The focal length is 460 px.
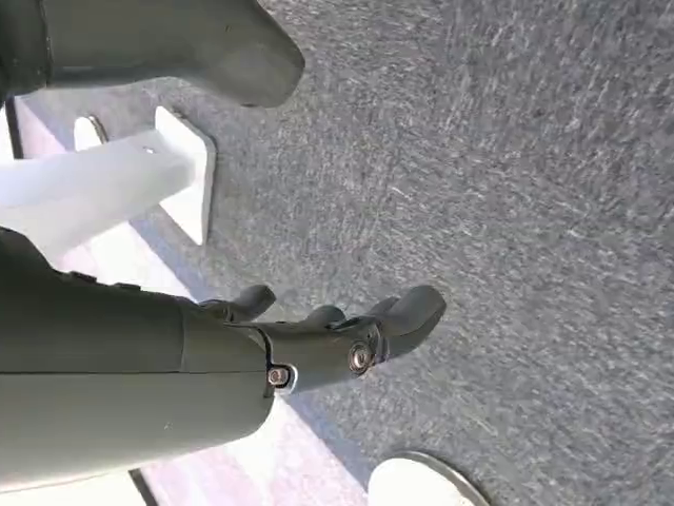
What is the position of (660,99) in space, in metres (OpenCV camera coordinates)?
(0.334, -0.158, 0.483)

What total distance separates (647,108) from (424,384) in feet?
1.771

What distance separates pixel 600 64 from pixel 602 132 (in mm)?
73

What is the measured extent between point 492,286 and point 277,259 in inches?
19.85

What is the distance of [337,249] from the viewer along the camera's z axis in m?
0.883

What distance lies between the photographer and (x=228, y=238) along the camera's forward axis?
3.779 feet

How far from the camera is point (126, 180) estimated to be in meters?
0.991

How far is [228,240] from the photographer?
3.786 feet

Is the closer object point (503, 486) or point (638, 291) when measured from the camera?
point (638, 291)

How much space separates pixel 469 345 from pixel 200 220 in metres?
0.762

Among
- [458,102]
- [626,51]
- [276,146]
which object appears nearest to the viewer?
[626,51]

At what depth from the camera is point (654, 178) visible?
50.5 cm

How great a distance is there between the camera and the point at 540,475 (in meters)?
0.708

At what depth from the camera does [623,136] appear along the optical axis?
51.3cm

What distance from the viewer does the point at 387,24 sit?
2.214 ft

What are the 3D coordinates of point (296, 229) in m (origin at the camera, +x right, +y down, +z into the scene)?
(-0.086, -0.049, 0.950)

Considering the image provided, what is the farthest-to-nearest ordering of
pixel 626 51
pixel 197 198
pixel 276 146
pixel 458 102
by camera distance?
pixel 197 198 > pixel 276 146 > pixel 458 102 > pixel 626 51

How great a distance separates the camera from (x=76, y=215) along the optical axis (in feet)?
2.981

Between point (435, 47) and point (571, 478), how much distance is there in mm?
647

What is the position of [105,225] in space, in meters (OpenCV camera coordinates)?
(-0.512, -0.062, 0.983)

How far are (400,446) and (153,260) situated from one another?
1055mm

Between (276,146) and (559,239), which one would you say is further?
(276,146)

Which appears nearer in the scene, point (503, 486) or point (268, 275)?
point (503, 486)
